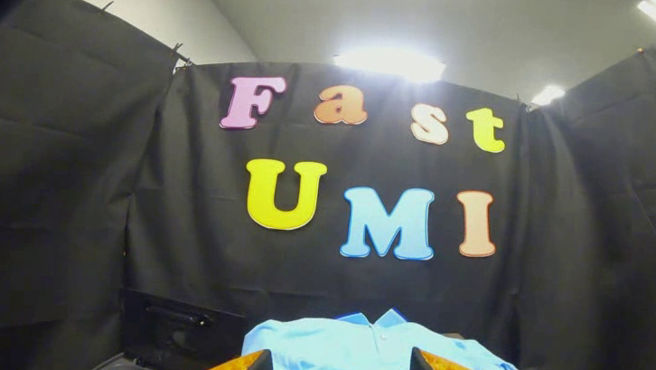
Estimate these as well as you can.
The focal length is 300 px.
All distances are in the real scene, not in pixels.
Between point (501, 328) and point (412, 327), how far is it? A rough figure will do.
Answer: approx. 33 inches
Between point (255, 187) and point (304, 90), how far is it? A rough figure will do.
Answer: approx. 22 inches
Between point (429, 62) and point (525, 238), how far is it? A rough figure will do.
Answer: approx. 98 inches
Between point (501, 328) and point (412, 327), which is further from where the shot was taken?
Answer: point (501, 328)
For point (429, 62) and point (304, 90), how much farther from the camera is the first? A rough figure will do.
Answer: approx. 59 inches
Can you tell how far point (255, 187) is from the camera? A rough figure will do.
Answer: approx. 46 inches
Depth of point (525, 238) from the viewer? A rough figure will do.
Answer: approx. 41 inches
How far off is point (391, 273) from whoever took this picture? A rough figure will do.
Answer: approx. 41 inches
